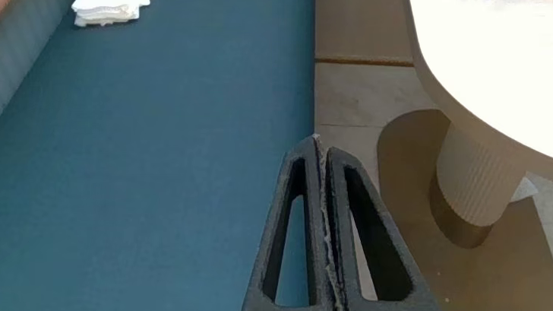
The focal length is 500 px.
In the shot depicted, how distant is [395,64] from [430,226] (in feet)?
2.48

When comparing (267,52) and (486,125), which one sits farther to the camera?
(267,52)

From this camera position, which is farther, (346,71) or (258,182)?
(346,71)

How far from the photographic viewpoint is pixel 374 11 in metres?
1.63

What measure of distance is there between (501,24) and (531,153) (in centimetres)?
16.8

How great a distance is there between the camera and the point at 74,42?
3.172ft

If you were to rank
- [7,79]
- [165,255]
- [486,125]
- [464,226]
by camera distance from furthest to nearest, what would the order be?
[464,226] → [7,79] → [165,255] → [486,125]

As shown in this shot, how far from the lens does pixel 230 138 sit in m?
0.77

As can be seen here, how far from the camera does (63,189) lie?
0.70 metres

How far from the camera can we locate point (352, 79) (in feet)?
5.57

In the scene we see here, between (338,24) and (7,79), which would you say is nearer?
(7,79)

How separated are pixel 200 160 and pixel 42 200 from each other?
227 millimetres

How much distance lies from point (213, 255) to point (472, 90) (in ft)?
1.23

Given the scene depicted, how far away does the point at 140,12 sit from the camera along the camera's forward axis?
3.441ft

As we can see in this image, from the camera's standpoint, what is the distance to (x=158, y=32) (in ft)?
3.26

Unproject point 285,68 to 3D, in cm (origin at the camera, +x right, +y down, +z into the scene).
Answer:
(1.5, -15.5, 90.9)

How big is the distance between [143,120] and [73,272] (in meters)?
0.29

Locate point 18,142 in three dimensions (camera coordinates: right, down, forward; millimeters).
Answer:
(-402, -19, 769)

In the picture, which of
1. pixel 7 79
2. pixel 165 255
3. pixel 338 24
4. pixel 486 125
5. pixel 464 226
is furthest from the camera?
pixel 338 24

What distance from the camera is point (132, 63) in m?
0.92

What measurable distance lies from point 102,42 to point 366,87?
3.101 feet

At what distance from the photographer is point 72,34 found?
3.244 feet

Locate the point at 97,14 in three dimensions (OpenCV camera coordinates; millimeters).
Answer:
(-357, -279, 997)
